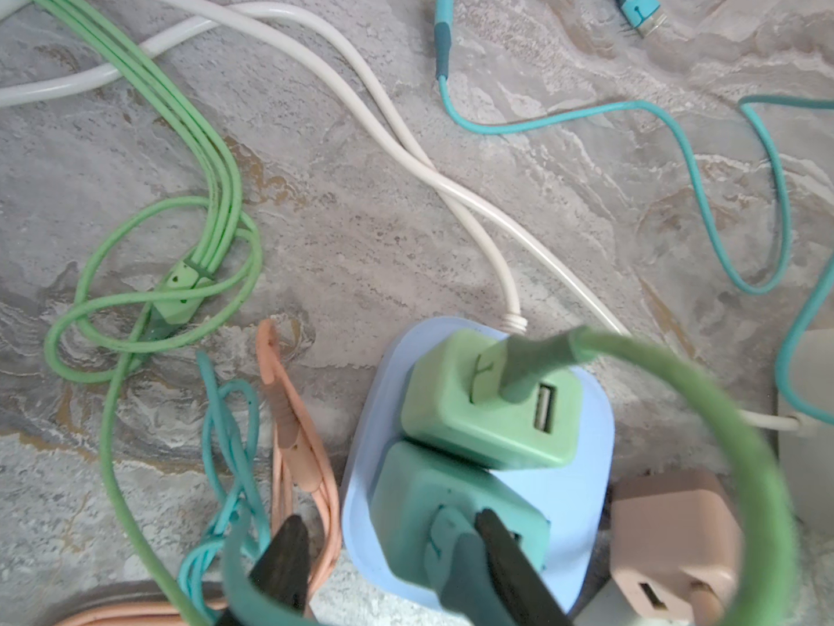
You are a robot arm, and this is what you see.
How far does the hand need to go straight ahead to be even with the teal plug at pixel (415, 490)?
0.8 cm
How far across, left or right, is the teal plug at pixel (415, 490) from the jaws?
0.8 cm to the right
